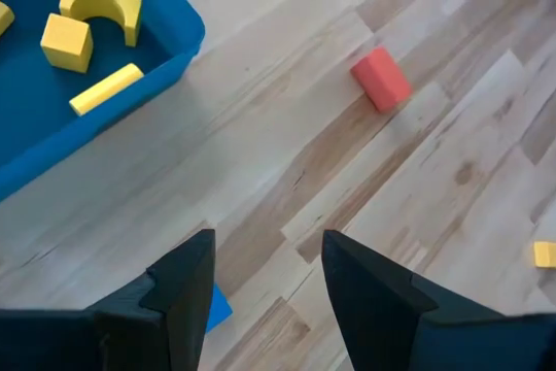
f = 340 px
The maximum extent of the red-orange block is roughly 60 millimeters.
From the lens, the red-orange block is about 350 millimeters away.
